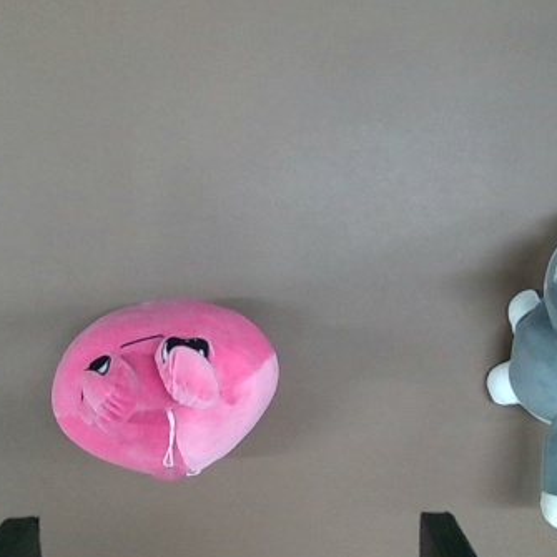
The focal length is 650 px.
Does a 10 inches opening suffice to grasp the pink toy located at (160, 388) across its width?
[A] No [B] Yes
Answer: B
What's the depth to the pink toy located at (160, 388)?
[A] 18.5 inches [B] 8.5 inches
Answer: A
